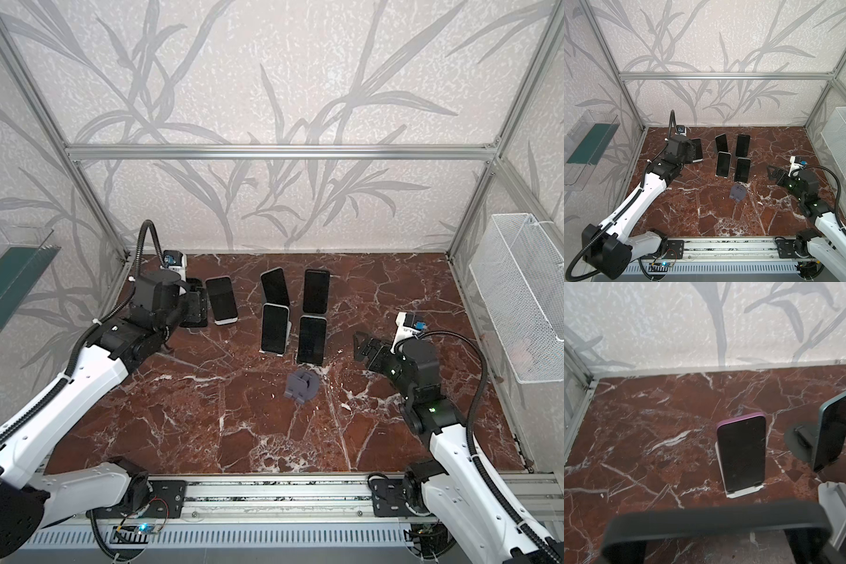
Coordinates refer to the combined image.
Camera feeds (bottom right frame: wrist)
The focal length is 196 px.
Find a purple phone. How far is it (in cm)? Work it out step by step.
Pixel: (742, 452)
Edge pixels: (719, 454), (765, 450)
Span in pixels = sqrt((765 - 719)^2 + (454 - 450)^2) = 46 px
Real span: about 7.1 cm
Depth = focal length * real span / span in pixels = 196 * 7.1 / 46 = 30.3 cm
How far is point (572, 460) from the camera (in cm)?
40.4
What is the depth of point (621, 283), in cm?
38.9
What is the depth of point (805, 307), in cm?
43.8
